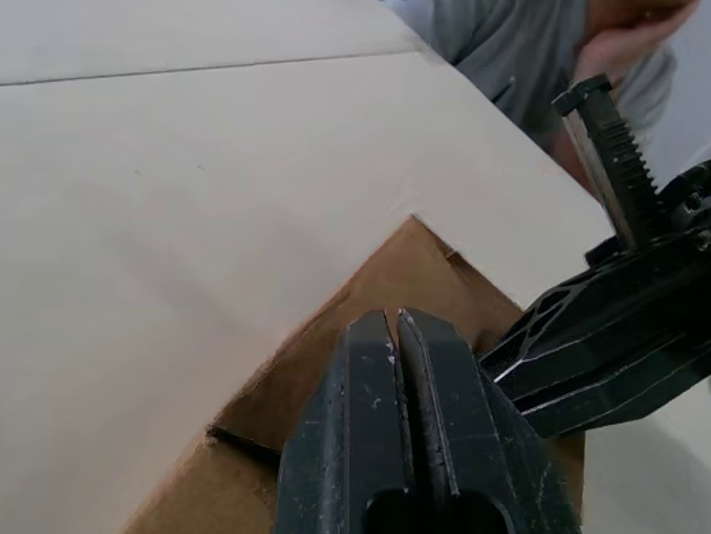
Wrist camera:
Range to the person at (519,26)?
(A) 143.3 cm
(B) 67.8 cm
B
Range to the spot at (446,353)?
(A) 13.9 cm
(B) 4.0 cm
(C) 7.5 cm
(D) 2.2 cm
C
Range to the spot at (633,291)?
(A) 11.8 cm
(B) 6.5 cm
A
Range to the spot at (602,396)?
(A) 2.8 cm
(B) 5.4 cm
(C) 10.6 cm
C
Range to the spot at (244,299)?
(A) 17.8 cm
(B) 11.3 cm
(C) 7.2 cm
A
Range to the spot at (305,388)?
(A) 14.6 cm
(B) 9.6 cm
B
